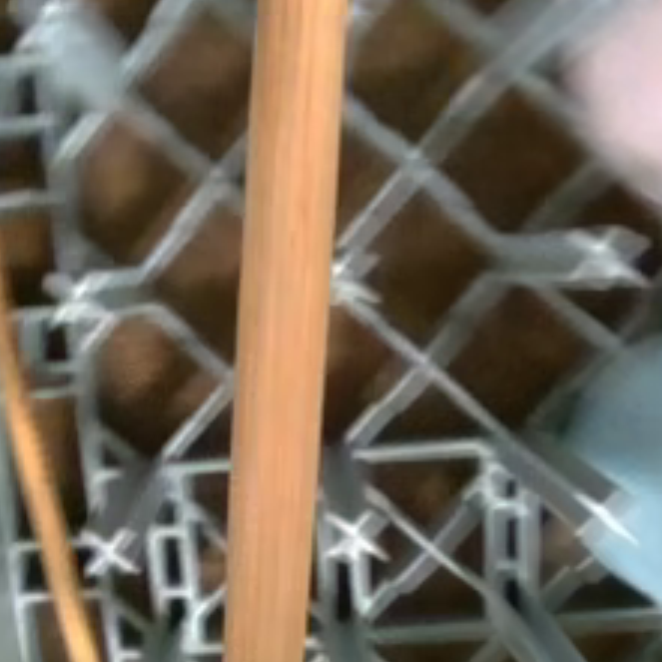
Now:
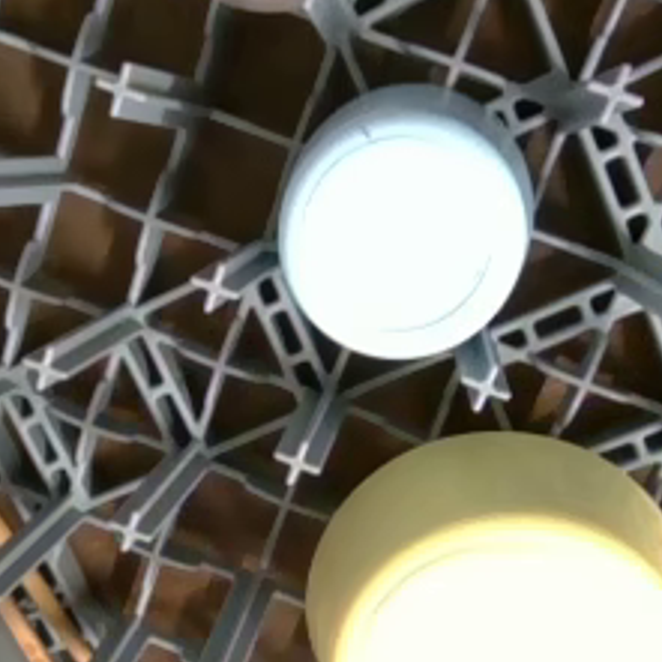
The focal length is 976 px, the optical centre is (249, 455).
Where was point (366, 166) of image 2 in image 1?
out of view
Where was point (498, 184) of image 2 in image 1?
out of view
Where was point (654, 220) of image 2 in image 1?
out of view
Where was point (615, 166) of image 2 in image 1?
out of view
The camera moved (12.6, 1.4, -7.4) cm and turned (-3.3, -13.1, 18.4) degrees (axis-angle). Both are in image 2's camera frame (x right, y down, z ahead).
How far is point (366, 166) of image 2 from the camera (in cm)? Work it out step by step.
In image 1: out of view, so can't triangulate
Estimated depth: about 22.2 cm
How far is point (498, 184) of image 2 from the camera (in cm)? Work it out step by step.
In image 1: out of view, so can't triangulate
Estimated depth: about 21.8 cm
